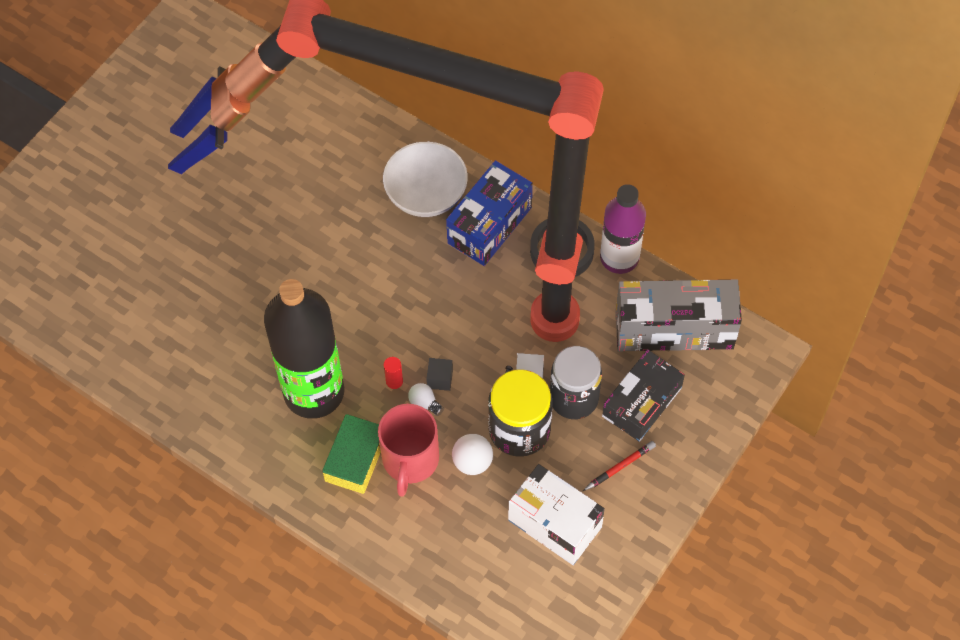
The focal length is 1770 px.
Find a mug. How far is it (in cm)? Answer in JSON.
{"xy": [408, 444], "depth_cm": 248.6}
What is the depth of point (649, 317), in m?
2.470
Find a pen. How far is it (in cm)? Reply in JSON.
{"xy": [621, 465], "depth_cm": 246.3}
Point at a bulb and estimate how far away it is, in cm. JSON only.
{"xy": [424, 398], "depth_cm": 248.9}
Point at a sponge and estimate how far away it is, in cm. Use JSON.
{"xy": [353, 454], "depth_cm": 244.3}
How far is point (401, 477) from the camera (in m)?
2.385
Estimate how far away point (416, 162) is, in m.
2.680
